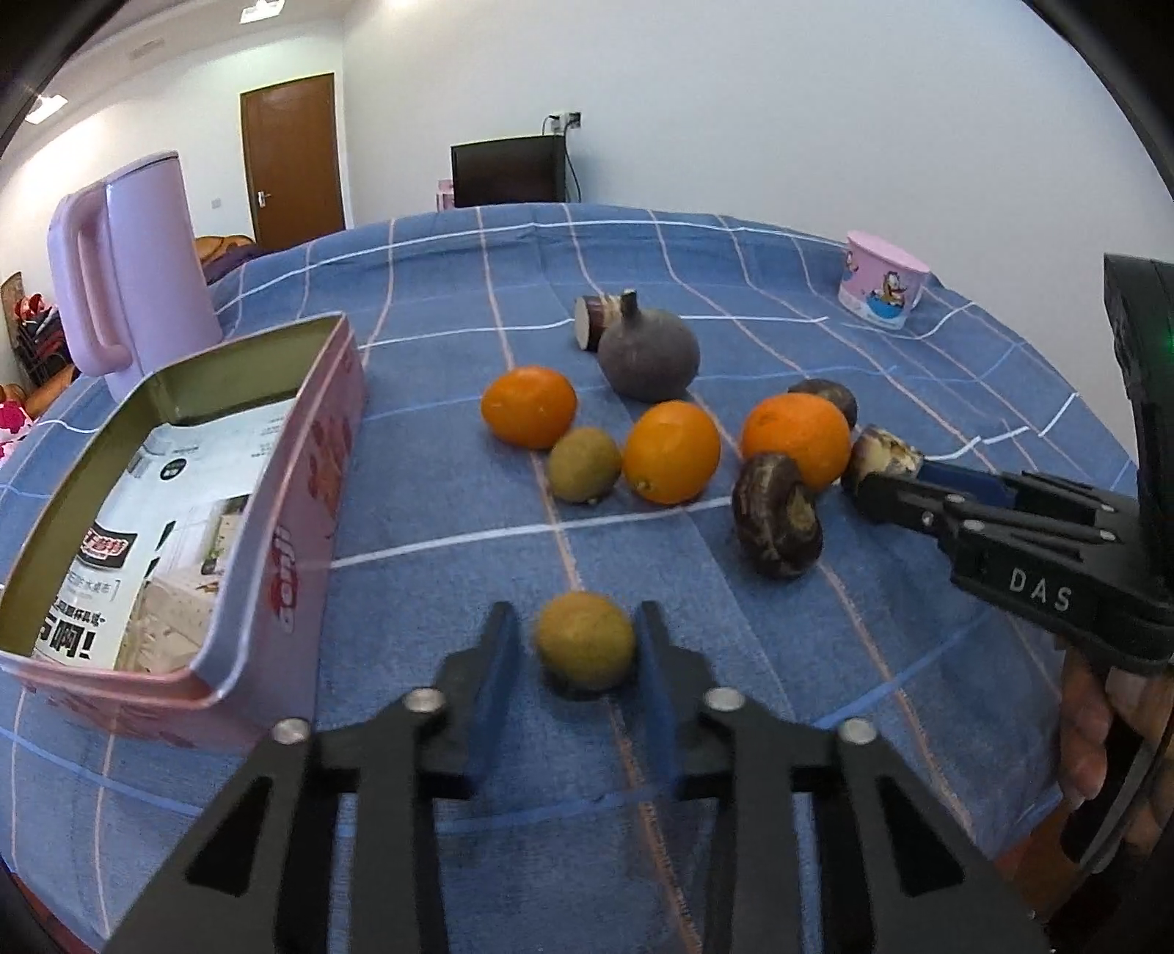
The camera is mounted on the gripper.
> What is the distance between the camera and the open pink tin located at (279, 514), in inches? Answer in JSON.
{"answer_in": 4.2}
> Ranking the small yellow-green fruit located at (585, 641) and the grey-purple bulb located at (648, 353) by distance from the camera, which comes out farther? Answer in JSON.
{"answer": "grey-purple bulb"}
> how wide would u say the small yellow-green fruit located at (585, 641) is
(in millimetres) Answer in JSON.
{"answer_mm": 24}
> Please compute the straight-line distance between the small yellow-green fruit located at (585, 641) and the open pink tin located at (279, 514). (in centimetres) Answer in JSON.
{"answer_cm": 9.1}
